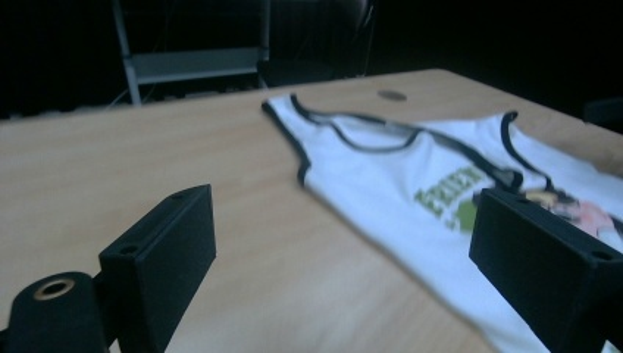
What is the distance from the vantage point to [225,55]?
1800 mm

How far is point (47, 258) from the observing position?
0.20m

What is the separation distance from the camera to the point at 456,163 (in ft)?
1.15

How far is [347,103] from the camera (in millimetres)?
472

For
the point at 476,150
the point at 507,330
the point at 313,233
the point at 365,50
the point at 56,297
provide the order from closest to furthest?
the point at 56,297 → the point at 507,330 → the point at 313,233 → the point at 476,150 → the point at 365,50

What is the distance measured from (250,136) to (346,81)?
26.4cm

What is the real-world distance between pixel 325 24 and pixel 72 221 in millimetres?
2007

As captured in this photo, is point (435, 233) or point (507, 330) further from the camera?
point (435, 233)

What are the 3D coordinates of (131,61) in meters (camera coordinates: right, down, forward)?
(-0.868, -0.559, 1.527)

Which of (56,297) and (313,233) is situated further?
(313,233)

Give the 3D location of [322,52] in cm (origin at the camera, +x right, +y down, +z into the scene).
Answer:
(6.7, -76.7, 195.8)

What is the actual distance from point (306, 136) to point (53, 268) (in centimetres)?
24.9

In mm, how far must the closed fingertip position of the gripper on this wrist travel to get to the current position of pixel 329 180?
175

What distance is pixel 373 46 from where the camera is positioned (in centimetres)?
141.6

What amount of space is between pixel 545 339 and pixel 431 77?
638mm

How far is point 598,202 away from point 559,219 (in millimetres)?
335

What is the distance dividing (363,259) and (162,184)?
17.9 centimetres

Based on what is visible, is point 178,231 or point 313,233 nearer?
point 178,231

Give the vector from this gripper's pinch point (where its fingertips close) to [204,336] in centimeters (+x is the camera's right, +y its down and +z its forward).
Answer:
(-6.7, 7.9, 5.8)

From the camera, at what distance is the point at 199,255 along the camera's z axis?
8.7cm

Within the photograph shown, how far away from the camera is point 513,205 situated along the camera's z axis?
82mm

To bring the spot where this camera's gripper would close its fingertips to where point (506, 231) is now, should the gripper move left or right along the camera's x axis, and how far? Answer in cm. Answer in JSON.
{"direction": "right", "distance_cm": 4.1}

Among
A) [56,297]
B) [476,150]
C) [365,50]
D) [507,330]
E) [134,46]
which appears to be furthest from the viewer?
[134,46]

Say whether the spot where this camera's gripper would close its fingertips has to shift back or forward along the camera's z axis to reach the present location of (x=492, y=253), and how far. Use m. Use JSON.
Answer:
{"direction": "back", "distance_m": 0.025}

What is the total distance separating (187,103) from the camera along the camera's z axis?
16.21 inches

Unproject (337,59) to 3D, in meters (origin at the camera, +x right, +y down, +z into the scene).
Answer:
(0.141, -0.644, 1.748)

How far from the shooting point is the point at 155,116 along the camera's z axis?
1.227ft
